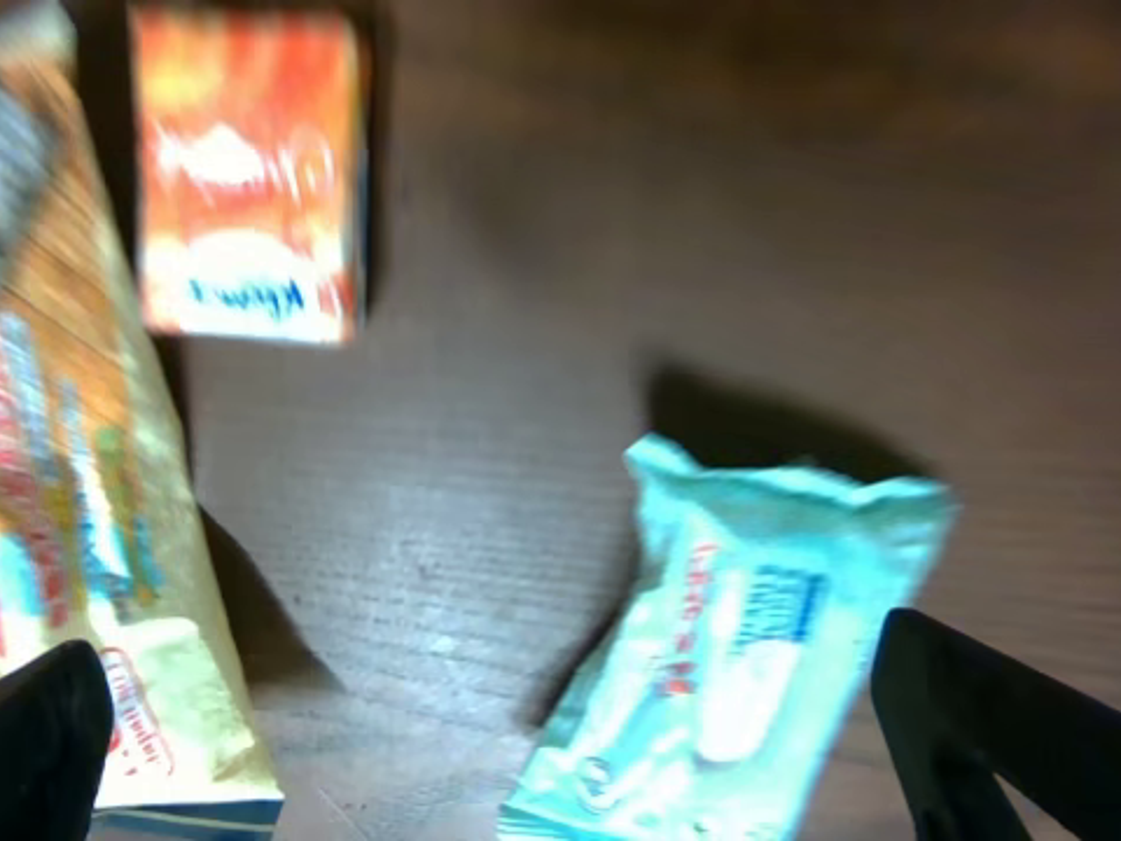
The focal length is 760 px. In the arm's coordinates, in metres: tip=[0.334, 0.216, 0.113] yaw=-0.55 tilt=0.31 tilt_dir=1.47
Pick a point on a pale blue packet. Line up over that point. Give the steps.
Pale blue packet: at (792, 550)
Going straight down, the gripper lands at: (532, 479)
Offset right in the image ≈ 0.063 m
Offset up in the image ≈ -0.008 m
Image right, in the arm's axes = (cos(yaw), sin(yaw)) = (cos(-0.55), sin(-0.55)) = (0.853, -0.523)
Image up, in the arm's axes = (-sin(yaw), cos(yaw)) = (0.523, 0.853)
Move = offset right × image right + offset up × image up = 0.063 × (0.853, -0.523) + (-0.008) × (0.523, 0.853) = (0.050, -0.040) m
Goal = tip + move = (0.334, 0.216) + (0.050, -0.040) = (0.384, 0.176) m
Length of the move = √(0.050² + (-0.040)²) = 0.064 m
Lined up before moving (within 0.02 m)? 0.064 ≥ 0.02, so no
